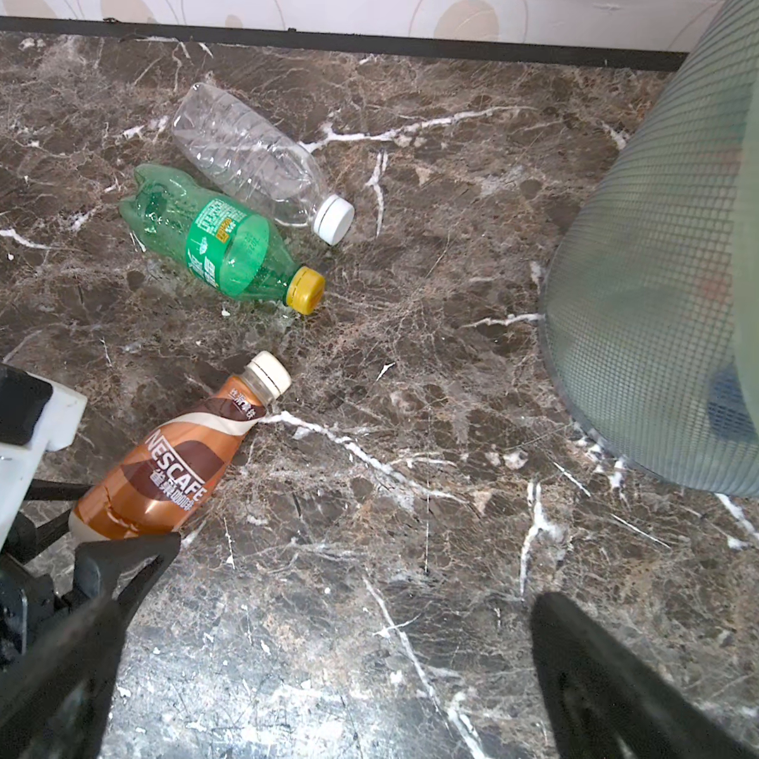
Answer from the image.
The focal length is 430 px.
Q: If you faced the camera, which of your ears, right or left, would be nearer to the brown bottle at x=160, y=482?
A: right
Q: As a diptych made by cutting this image in two, which panel omits the green bottle at x=232, y=252, left or right?
A: right
Q: Is a rightward sweep from the image centre the one that risks meeting the brown bottle at x=160, y=482?
A: no
Q: Looking at a transparency of this image from the side where it reads correctly, is the green bottle at x=232, y=252 to the left or right?
A: left
